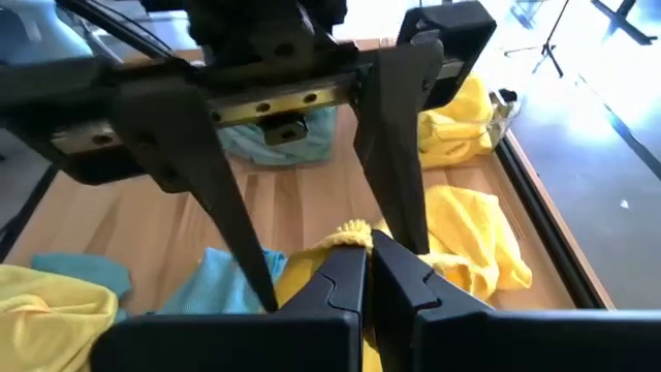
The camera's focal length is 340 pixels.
If I'm looking through this camera, how far away is the spot at (185, 188) in centimeters?
14 cm
What depth does the camera see the spot at (628, 32) at in centimeters?
252 cm
What's the range from the camera to the spot at (241, 59) in centimeters?
13 cm
Estimate the distance between the camera and the spot at (633, 161). In centimeters, please.
167 cm
Taking depth into account, what's the distance between the spot at (135, 152) and the spot at (252, 304) in centimeters?
26 cm
